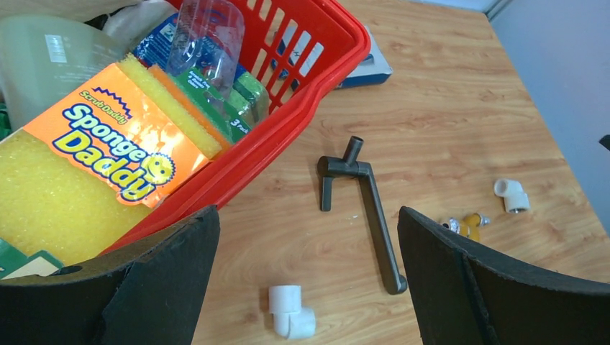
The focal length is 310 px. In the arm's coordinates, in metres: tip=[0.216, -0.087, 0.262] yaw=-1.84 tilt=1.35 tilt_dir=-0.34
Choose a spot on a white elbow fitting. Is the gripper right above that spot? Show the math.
White elbow fitting: at (293, 316)
Spot straight below the gripper: (238, 278)
Gap right in the picture: about 0.059 m
Gap up in the picture: about -0.042 m
Picture right, in the arm's axes = (cos(yaw), sin(yaw)) = (cos(-1.84), sin(-1.84)) = (-0.266, -0.964)
Picture up, in the arm's axes = (-sin(yaw), cos(yaw)) = (0.964, -0.266)
Move = gap right * picture right + gap up * picture up = 0.059 * (-0.266, -0.964) + (-0.042) * (0.964, -0.266) = (-0.056, -0.046) m
New position = tip + move = (0.216, -0.087) + (-0.056, -0.046) = (0.160, -0.133) m
Length of the move = sqrt((-0.056)^2 + (-0.046)^2) = 0.072 m
Lined up (within 0.02 m)? 0.072 >= 0.02, so no
